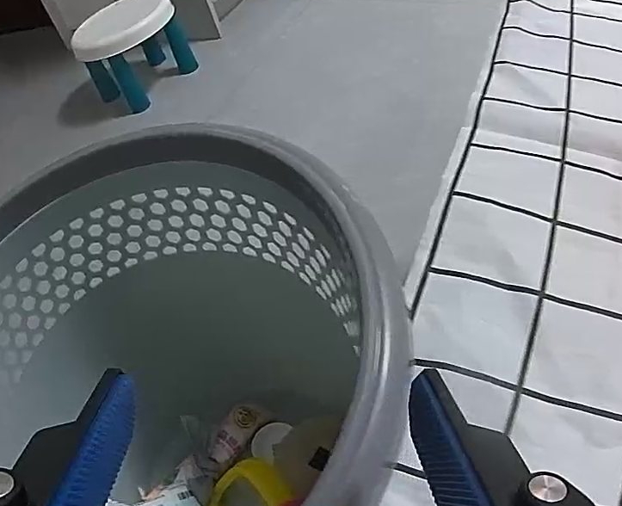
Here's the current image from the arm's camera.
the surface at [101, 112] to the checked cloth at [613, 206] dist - 1260 mm.
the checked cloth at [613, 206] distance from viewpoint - 208 mm.
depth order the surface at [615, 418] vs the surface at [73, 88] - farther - The surface at [73, 88].
